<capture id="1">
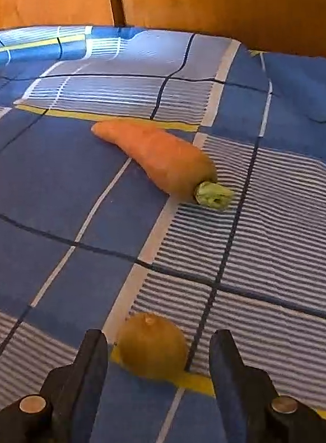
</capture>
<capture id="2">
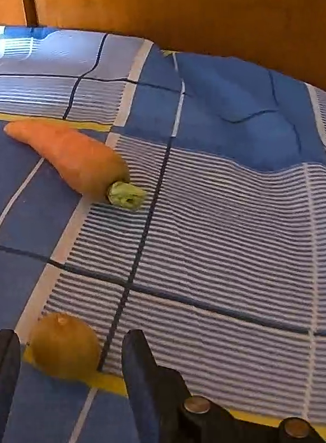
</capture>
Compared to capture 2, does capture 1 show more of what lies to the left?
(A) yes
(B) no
A
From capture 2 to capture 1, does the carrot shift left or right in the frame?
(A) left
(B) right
B
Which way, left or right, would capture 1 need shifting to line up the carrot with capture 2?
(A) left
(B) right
A
